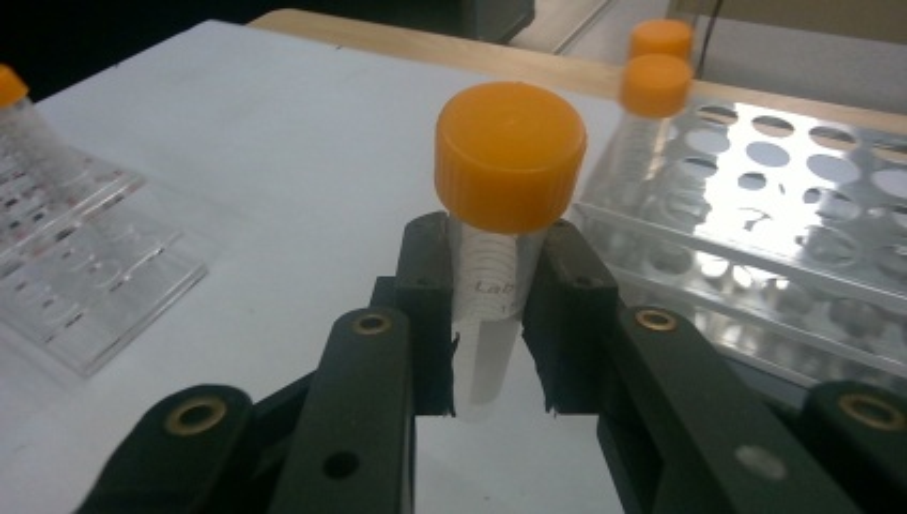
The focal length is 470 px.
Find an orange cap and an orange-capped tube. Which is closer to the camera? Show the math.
Orange cap: at (655, 80), depth: about 14.2 cm
Orange-capped tube: at (512, 129), depth: about 5.6 cm
Depths: 5.6 < 14.2
Answer: orange-capped tube
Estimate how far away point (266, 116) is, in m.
0.39
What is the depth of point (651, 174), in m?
0.19
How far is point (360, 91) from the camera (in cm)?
40.8
